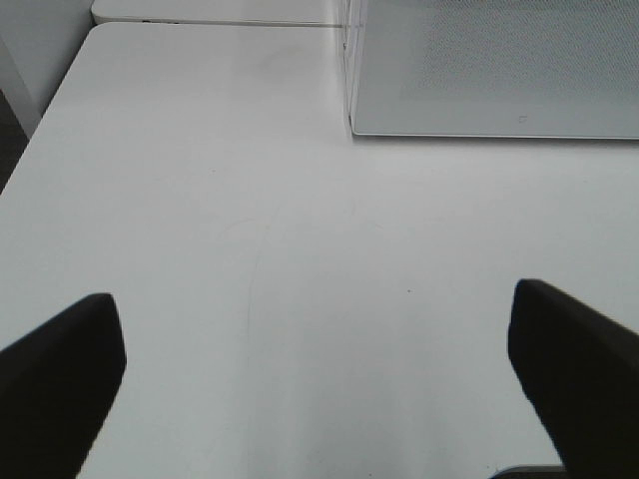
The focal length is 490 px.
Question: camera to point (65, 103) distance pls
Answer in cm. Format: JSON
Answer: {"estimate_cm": 60.4}

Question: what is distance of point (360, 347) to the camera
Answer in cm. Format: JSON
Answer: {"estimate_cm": 39.2}

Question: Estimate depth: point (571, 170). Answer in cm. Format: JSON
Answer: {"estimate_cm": 53.4}

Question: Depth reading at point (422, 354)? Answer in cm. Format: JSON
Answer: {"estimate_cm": 38.9}

